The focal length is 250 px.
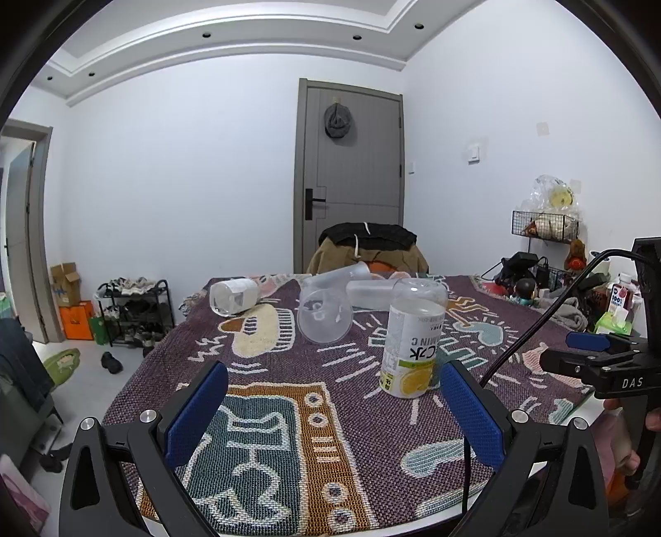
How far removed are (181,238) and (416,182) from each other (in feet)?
6.002

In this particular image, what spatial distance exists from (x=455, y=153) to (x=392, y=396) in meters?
1.523

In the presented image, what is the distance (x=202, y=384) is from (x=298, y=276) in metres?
0.582

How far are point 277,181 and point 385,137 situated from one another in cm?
95.0

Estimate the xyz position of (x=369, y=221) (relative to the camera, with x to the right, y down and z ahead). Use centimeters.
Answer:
(29.3, -51.9, 195.7)

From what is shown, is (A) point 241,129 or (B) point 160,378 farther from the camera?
(A) point 241,129

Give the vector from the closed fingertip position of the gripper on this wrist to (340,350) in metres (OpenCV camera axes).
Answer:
(0.012, 0.061, 0.248)

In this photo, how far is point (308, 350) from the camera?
14.82 inches

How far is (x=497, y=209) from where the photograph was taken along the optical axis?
102.8 cm

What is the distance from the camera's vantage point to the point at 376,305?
0.533 meters

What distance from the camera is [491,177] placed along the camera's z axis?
1021 millimetres

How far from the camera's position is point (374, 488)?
154mm

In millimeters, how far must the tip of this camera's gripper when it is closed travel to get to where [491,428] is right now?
88

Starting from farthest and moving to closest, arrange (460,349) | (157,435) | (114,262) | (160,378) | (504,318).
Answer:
(114,262) → (504,318) → (460,349) → (160,378) → (157,435)

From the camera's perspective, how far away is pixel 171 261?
1671mm

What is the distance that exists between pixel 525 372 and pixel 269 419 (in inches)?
14.01

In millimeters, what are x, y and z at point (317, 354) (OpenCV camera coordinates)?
(-21, 98, 365)

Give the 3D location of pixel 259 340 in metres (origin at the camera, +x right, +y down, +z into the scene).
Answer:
(-0.118, 0.087, 0.395)

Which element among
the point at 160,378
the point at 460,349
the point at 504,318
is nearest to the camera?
the point at 160,378

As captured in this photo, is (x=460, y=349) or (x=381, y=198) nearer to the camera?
(x=460, y=349)

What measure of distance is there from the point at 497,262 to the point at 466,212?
36.2 cm

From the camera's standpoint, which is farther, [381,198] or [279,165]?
[381,198]

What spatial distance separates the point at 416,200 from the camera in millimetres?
1769

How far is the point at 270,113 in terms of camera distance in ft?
5.098

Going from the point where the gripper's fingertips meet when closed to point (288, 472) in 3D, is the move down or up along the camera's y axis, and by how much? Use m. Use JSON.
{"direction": "down", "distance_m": 0.120}

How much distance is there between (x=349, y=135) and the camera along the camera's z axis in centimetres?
172.3

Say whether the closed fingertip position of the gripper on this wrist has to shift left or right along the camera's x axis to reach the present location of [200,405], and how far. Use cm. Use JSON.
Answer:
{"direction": "left", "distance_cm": 5.0}
